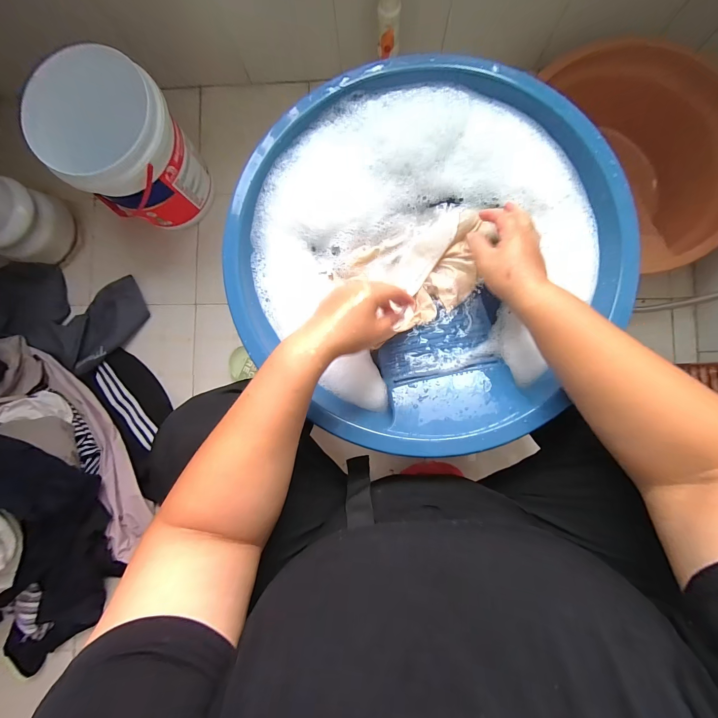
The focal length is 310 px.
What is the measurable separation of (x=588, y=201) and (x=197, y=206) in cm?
83.4

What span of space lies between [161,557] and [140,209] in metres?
0.761

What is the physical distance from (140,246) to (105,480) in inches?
24.04

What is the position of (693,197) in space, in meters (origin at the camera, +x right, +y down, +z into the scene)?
(0.753, -0.365, 0.691)

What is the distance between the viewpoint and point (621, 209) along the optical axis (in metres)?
0.362

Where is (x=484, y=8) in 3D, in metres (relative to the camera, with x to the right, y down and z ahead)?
(0.277, -0.778, 0.679)

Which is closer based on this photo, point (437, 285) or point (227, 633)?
point (227, 633)

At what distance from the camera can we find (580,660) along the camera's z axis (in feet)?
0.497

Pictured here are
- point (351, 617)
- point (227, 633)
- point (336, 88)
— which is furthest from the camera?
point (336, 88)

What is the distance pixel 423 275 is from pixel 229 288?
257 mm

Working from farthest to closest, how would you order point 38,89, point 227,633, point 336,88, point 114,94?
point 114,94, point 38,89, point 336,88, point 227,633

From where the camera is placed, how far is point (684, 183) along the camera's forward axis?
70.0 cm

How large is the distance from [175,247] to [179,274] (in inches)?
2.85

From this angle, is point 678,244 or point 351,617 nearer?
point 351,617

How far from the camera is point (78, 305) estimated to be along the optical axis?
2.739 feet

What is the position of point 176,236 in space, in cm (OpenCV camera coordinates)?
(-49.1, -33.0, 82.4)

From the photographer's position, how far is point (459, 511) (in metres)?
0.310

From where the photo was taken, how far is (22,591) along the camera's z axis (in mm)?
702

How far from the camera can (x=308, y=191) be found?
0.410 m

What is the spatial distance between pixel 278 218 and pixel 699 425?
18.19 inches

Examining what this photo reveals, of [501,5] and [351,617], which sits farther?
[501,5]

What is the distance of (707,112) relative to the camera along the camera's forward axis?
0.639 meters

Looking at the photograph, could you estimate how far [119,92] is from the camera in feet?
2.100
